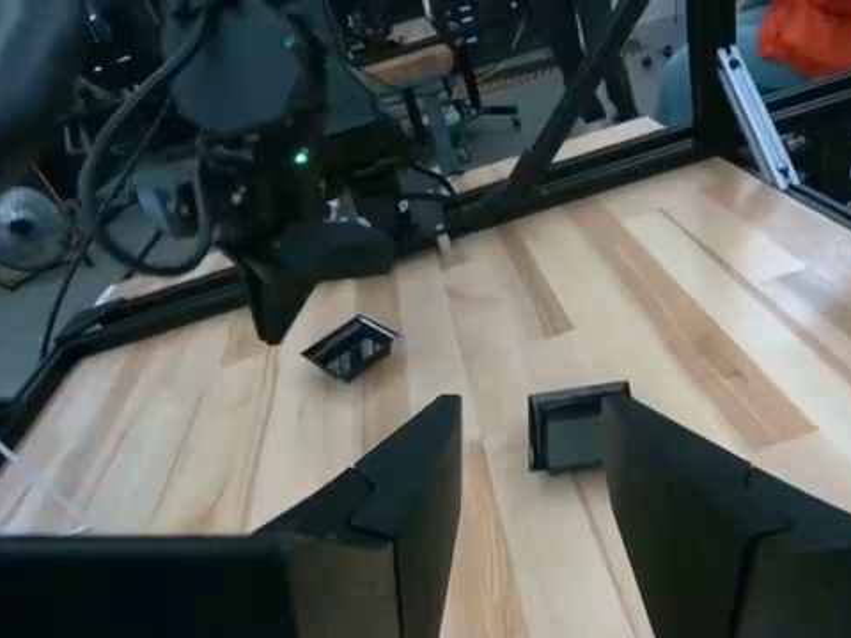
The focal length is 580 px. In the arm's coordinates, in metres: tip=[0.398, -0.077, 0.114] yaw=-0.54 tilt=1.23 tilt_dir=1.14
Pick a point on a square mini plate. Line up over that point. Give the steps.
Square mini plate: pixel (355, 346)
Spot straight below the gripper: below the picture
Gap right in the picture: about -0.181 m
Gap up in the picture: about 0.275 m
Picture right, in the arm's axes = (cos(yaw), sin(yaw)) = (cos(-0.54), sin(-0.54)) = (0.858, -0.514)
Picture up, in the arm's axes = (-sin(yaw), cos(yaw)) = (0.514, 0.858)
Move = gap right * picture right + gap up * picture up = -0.181 * (0.858, -0.514) + 0.275 * (0.514, 0.858) = (-0.014, 0.329) m
New position = tip + move = (0.398, -0.077) + (-0.014, 0.329) = (0.384, 0.252) m
Length of the move = sqrt((-0.014)^2 + 0.329^2) = 0.329 m
Lined up before the move (within 0.02 m)? 0.329 >= 0.02, so no
